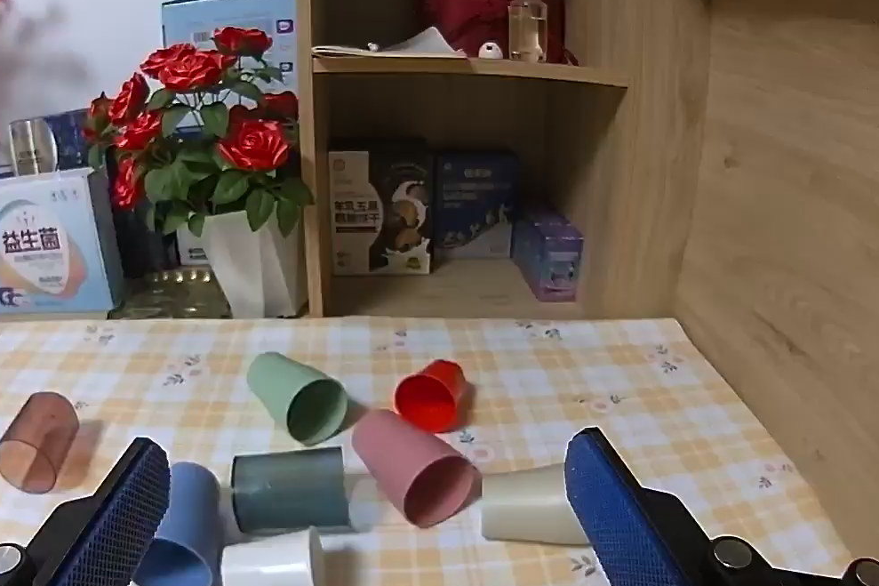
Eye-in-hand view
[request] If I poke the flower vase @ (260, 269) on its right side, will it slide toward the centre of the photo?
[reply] no
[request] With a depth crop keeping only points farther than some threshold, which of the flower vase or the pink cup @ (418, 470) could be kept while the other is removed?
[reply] the flower vase
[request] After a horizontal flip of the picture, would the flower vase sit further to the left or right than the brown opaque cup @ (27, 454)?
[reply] left
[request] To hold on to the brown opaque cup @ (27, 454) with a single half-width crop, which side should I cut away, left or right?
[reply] right
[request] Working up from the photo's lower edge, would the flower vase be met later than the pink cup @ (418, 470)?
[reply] yes
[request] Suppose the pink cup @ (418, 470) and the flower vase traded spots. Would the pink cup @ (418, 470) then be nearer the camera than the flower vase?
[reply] no
